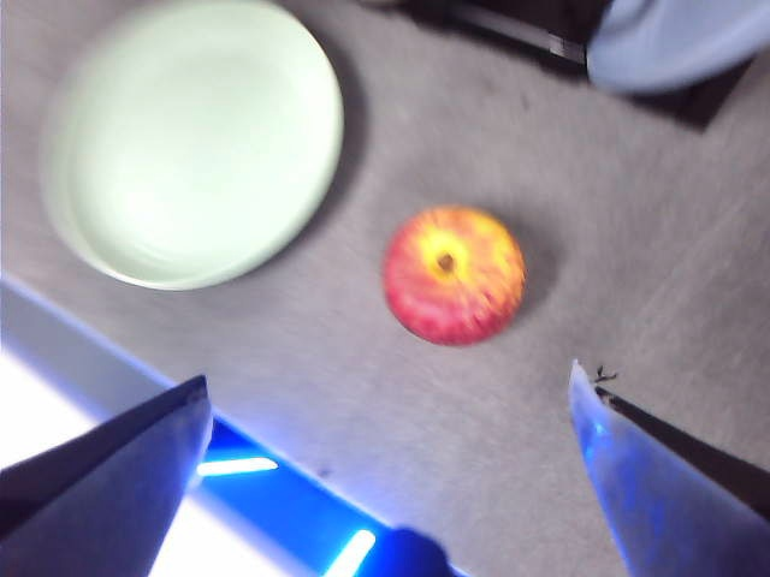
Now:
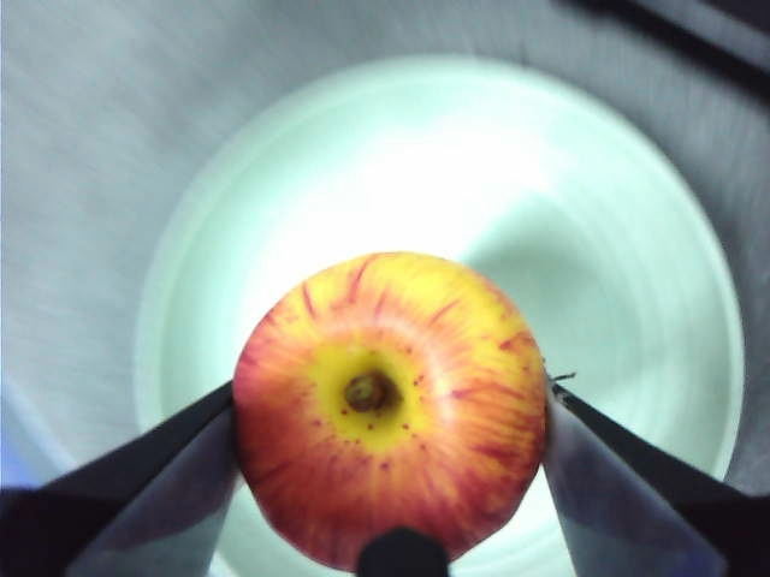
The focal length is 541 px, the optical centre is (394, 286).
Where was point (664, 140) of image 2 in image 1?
[313, 21]
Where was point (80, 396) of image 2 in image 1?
[8, 235]
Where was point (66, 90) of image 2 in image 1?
out of view
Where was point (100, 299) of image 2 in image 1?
[15, 177]
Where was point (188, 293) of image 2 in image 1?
[66, 143]
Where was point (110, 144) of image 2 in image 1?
[13, 90]
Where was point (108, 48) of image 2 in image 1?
[8, 38]
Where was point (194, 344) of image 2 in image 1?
[73, 169]
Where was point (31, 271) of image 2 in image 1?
out of view
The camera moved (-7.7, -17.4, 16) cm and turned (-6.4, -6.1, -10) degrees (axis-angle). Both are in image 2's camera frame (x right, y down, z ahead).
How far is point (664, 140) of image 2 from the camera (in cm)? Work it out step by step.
Same point in image 1: (313, 21)
Lens distortion: small
Without the rotation = (313, 21) rotated by (6.4, 6.1, 10) degrees = (423, -62)
Disparity in x = 423 - 664 = -241 px
Pixels from centre = 423 - 394 = 29 px
Depth = (focal length * move right - pixels from centre * move ahead) / disparity = (541 * (-7.7) - 29 * 16) / (-241) = (-4165.7 - 464) / (-241) = -4629.7 / (-241) = 19.2 cm
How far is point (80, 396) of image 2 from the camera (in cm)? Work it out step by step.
Same point in image 1: (8, 235)
Lens distortion: small
Without the rotation = (8, 235) rotated by (6.4, 6.1, 10) degrees = (100, 120)
Disparity in y = 120 - 396 = -276 px
Pixels from centre = 120 - 286 = -166 px
Depth = (focal length * move down - pixels from centre * move ahead) / disparity = (541 * (-17.4) - (-166) * 16) / (-276) = (-9413.4 - (-2656)) / (-276) = -6757.4 / (-276) = 24.5 cm
